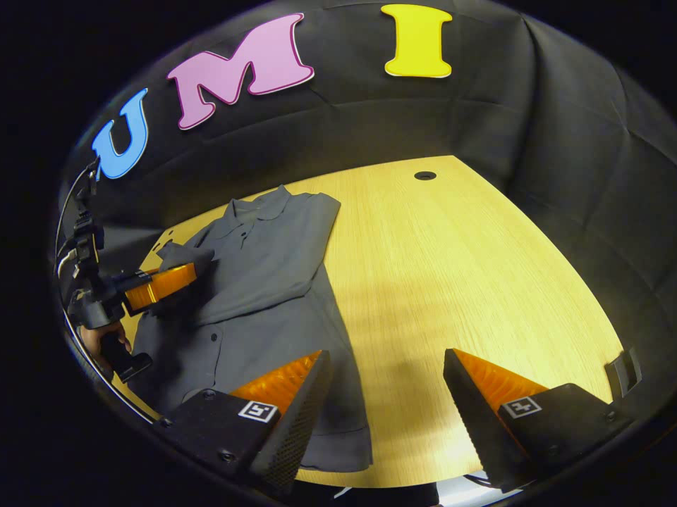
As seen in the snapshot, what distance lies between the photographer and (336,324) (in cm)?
25.1

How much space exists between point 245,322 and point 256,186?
49.2 cm

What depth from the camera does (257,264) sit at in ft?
1.193

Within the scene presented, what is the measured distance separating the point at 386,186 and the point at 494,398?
0.491m

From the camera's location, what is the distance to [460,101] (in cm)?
39.2

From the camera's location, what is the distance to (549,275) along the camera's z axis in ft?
0.667

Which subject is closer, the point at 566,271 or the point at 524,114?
the point at 566,271

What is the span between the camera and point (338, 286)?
30.2cm

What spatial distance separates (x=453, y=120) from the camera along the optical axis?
0.452 meters

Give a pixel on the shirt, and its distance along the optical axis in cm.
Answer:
(259, 281), 32.7 cm

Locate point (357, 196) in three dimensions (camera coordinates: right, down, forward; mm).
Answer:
(38, -144, 483)

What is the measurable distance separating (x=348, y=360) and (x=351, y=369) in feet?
0.040

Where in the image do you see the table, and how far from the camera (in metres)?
[464,267], 0.262 metres

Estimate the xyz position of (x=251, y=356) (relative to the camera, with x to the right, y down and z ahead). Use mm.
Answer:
(-117, 145, 246)

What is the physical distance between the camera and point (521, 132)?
0.392 m

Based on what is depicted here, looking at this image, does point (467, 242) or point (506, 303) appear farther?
point (467, 242)

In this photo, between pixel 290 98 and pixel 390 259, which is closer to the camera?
pixel 390 259

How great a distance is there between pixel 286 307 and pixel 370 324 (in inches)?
4.63

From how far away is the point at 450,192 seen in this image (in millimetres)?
408
